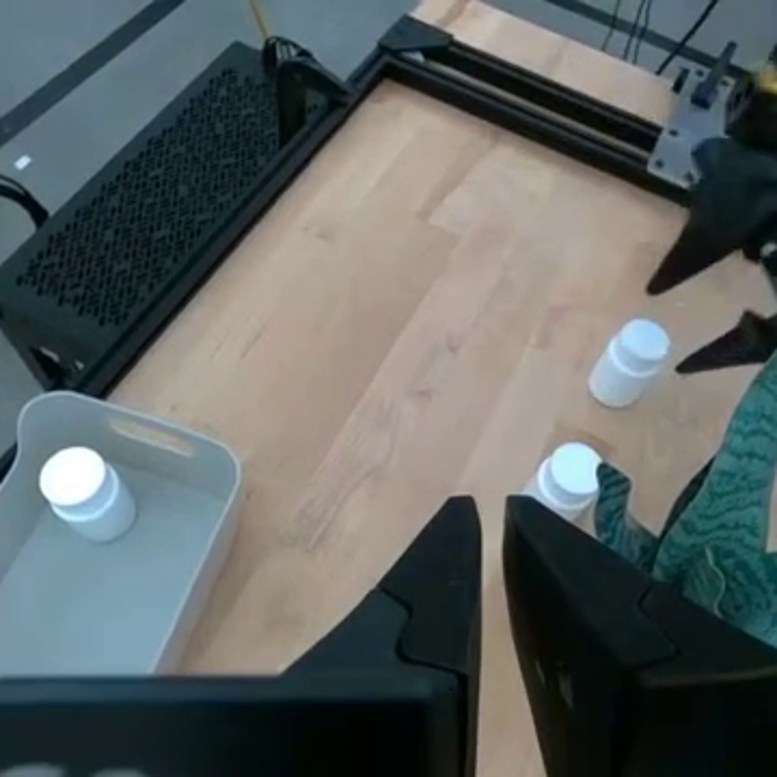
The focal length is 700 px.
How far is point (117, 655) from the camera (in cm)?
42.2
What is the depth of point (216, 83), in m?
1.079
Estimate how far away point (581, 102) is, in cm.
70.5
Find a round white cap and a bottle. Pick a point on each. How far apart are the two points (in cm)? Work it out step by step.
Round white cap: pixel (76, 467), depth ≈ 40.0 cm
Bottle: pixel (637, 348), depth ≈ 50.0 cm
Gap across the image ≈ 36.1 cm
Depth gap = 50.0 - 40.0 = 10.0 cm
Straight-line distance = √(gap across the image² + depth gap²) = √(36.1² + 10.0²) = 37.5 cm
